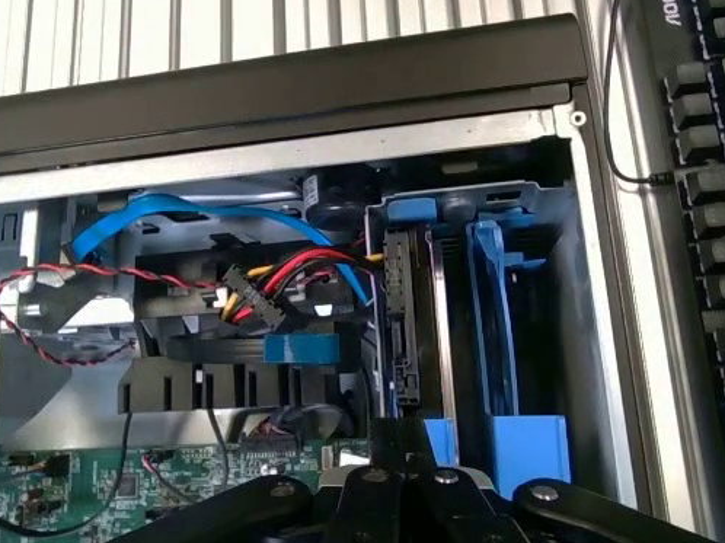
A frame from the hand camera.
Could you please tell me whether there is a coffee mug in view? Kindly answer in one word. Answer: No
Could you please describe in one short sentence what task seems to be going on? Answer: The robot seems to be working inside an open computer case, perhaps to remove or install a drive.
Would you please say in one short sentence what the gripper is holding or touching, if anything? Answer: The gripper does not clearly appear to be holding anything, though its fingertips are close to the blue parts in the drive bay.
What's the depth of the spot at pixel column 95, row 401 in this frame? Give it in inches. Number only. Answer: 14.0
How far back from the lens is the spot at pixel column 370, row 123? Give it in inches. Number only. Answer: 7.4
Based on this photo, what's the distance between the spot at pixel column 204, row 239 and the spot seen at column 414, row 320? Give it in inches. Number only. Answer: 4.4
